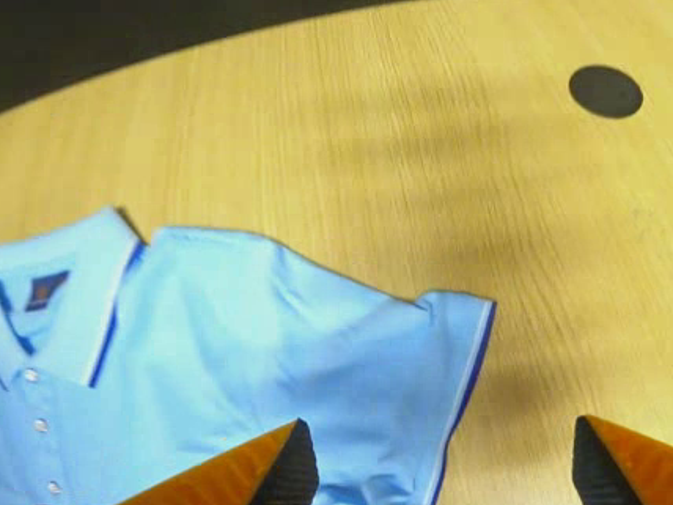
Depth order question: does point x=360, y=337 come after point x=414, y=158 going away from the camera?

no

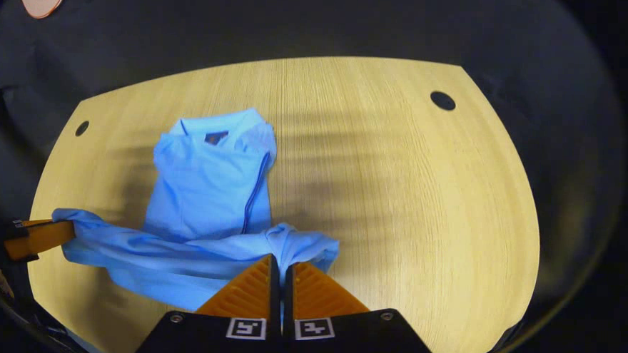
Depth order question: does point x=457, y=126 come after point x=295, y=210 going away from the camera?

yes

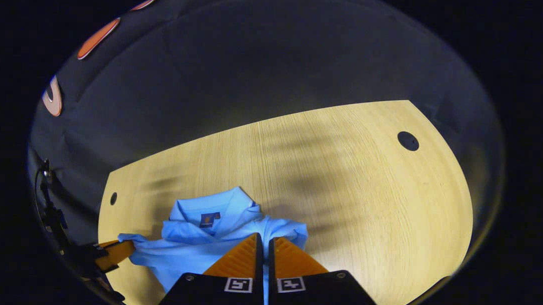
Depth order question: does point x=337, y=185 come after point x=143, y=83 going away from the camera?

yes

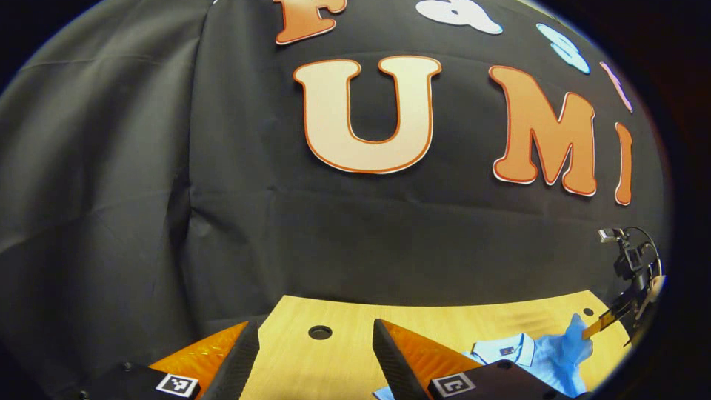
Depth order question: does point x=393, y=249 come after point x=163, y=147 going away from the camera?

yes

